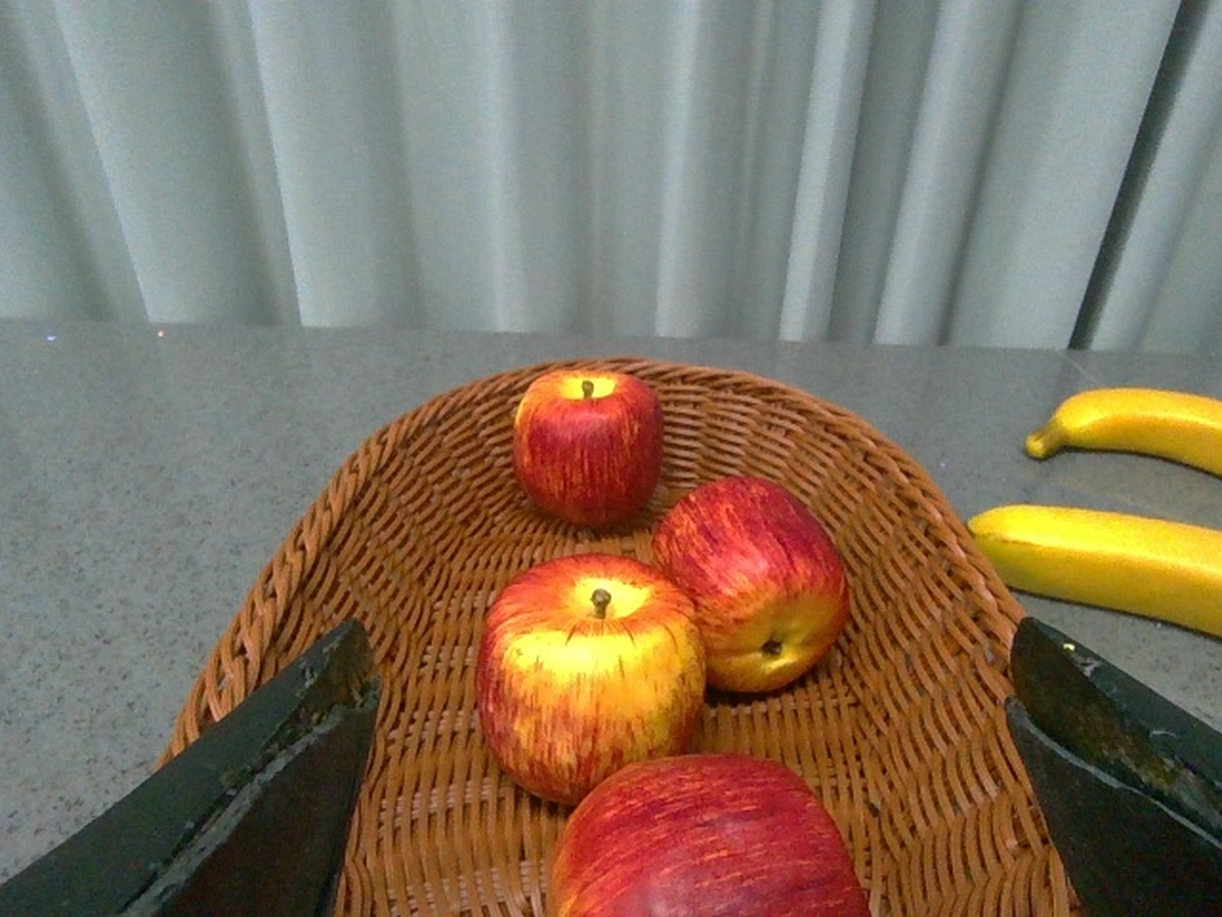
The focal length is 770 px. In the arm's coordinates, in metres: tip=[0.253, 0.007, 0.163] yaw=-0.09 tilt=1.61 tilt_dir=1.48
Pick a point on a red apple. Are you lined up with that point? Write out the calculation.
Red apple: pixel (701, 835)
Spot straight below the gripper: below the picture
Offset right in the picture ~ 0.012 m
Offset up in the picture ~ 0.024 m
Picture right, in the arm's axes = (cos(yaw), sin(yaw)) = (cos(-0.09), sin(-0.09)) = (0.996, -0.090)
Picture up, in the arm's axes = (-sin(yaw), cos(yaw)) = (0.090, 0.996)
Move = offset right * picture right + offset up * picture up = 0.012 * (0.996, -0.090) + 0.024 * (0.090, 0.996) = (0.014, 0.023) m
Goal = tip + move = (0.253, 0.007) + (0.014, 0.023) = (0.267, 0.030) m
Distance to move = sqrt(0.014**2 + 0.023**2) = 0.027 m
Lined up (within 0.02 m)? 0.027 >= 0.02, so no
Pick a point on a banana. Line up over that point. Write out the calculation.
Banana: pixel (1152, 568)
Spot straight below the gripper: below the picture
Offset right in the picture ~ 0.226 m
Offset up in the picture ~ 0.187 m
Picture right, in the arm's axes = (cos(yaw), sin(yaw)) = (cos(-0.09), sin(-0.09)) = (0.996, -0.090)
Picture up, in the arm's axes = (-sin(yaw), cos(yaw)) = (0.090, 0.996)
Move = offset right * picture right + offset up * picture up = 0.226 * (0.996, -0.090) + 0.187 * (0.090, 0.996) = (0.242, 0.166) m
Goal = tip + move = (0.253, 0.007) + (0.242, 0.166) = (0.495, 0.173) m
Distance to move = sqrt(0.242**2 + 0.166**2) = 0.293 m
Lined up already (within 0.02 m)? 0.293 >= 0.02, so no
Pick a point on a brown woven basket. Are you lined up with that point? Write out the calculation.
Brown woven basket: pixel (422, 526)
Spot straight below the gripper: below the picture
Offset right in the picture ~ -0.088 m
Offset up in the picture ~ 0.203 m
Picture right, in the arm's axes = (cos(yaw), sin(yaw)) = (cos(-0.09), sin(-0.09)) = (0.996, -0.090)
Picture up, in the arm's axes = (-sin(yaw), cos(yaw)) = (0.090, 0.996)
Move = offset right * picture right + offset up * picture up = -0.088 * (0.996, -0.090) + 0.203 * (0.090, 0.996) = (-0.069, 0.210) m
Goal = tip + move = (0.253, 0.007) + (-0.069, 0.210) = (0.184, 0.217) m
Distance to move = sqrt((-0.069)**2 + 0.210**2) = 0.221 m
Lined up (within 0.02 m)? 0.221 >= 0.02, so no
